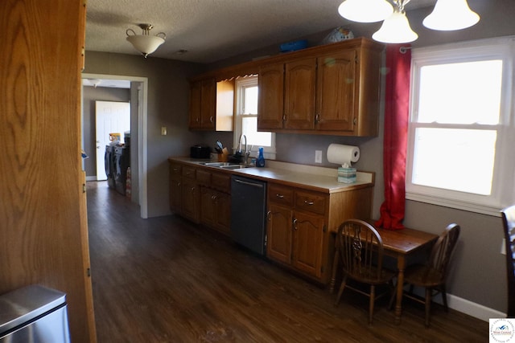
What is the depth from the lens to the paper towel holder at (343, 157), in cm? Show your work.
Opposite edges: (326, 155), (360, 155)
Physical size across the view ≈ 30.1 cm
Apparent size = 360 − 326 = 34 px
Focal length ≈ 350 px
Distance = focal length × physical size / apparent size = 350 × 30.1 / 34 = 309.9 cm
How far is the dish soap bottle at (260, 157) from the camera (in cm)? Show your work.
Opposite edges: (260, 146), (260, 167)
Physical size across the view ≈ 24.5 cm
Apparent size = 167 − 146 = 21 px
Distance = focal length × physical size / apparent size = 350 × 24.5 / 21 = 408.3 cm
